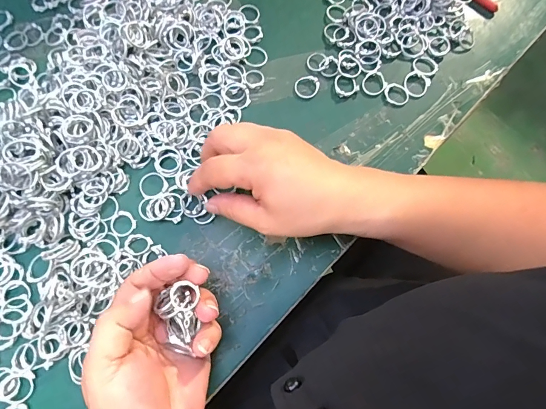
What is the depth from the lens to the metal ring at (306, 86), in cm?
34.3
